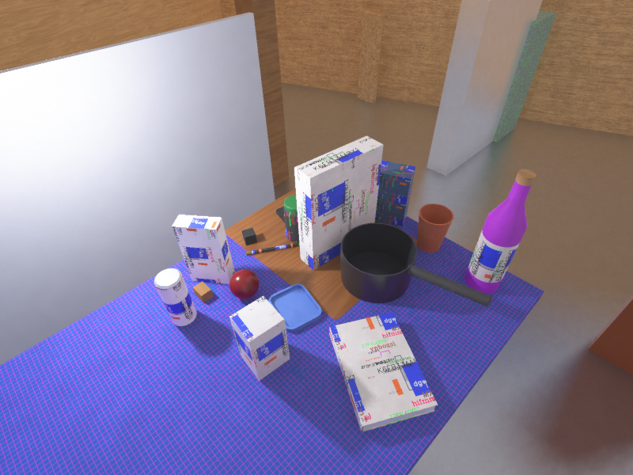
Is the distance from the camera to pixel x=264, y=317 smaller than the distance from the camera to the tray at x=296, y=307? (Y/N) Y
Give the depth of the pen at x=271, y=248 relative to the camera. roughly 977 mm
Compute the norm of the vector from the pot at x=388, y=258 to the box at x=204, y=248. roughly 443 mm
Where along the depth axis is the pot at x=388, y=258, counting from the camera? roughly 951 mm
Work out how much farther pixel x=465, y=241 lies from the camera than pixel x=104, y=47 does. roughly 1426 mm
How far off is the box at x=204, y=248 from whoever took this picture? roughly 828 mm
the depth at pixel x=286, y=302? roughly 857 mm
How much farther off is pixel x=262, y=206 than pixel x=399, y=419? roughly 916 mm
